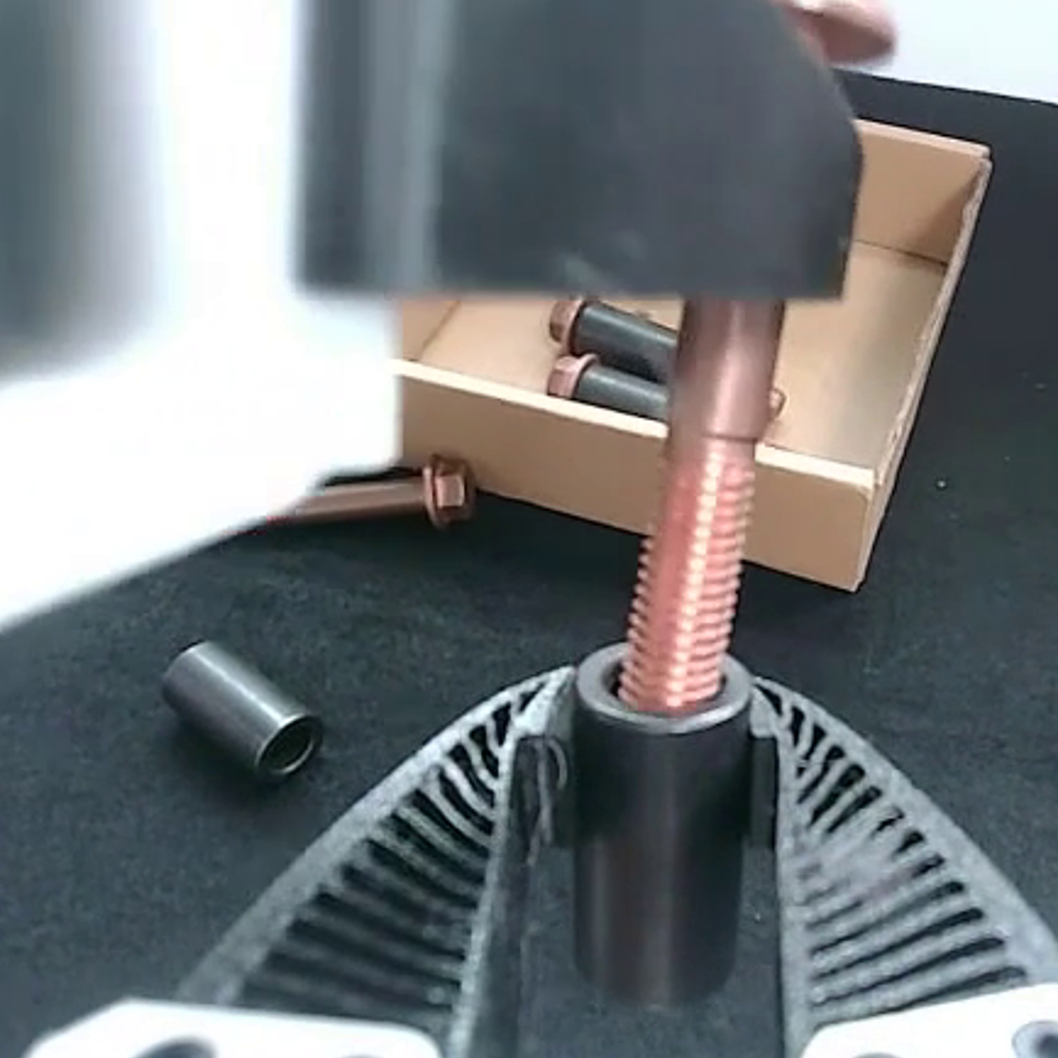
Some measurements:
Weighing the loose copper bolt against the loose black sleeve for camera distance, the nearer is the loose black sleeve.
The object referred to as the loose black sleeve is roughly 1.5 inches long.
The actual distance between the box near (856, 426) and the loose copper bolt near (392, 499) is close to 5.3 inches.
